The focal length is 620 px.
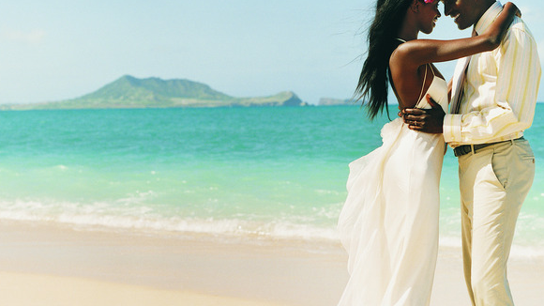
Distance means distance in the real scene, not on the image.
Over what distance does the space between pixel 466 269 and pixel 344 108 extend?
217 feet

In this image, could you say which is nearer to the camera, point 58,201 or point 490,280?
point 490,280

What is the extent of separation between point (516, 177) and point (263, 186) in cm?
928

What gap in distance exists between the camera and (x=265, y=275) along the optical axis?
5157mm

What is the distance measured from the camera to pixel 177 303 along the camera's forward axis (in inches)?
173

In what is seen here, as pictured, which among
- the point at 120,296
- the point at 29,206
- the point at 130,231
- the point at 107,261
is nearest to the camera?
the point at 120,296

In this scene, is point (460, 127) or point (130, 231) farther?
point (130, 231)

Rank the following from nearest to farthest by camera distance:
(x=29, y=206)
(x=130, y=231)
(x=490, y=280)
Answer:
(x=490, y=280) → (x=130, y=231) → (x=29, y=206)

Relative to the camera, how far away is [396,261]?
2.81 meters

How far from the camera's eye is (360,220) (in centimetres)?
300

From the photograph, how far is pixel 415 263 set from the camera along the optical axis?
9.11ft

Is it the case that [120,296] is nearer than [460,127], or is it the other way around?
[460,127]

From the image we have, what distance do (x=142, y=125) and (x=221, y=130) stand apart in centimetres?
831

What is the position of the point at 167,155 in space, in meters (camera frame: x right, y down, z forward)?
(-3.68, 0.08, 21.84)

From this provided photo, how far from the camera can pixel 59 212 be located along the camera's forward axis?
8890 mm

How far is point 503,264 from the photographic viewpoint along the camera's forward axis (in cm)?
271

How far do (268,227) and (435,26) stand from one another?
16.2ft

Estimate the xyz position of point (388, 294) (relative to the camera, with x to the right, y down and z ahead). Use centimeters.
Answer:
(53, 64, 279)

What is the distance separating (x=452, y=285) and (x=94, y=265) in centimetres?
309

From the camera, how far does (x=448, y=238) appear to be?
6.94 metres

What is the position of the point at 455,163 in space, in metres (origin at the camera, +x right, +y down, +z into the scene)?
(4.74, 0.28, 15.88)

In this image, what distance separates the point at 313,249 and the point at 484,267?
3651 millimetres

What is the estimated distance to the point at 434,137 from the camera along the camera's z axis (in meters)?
2.84
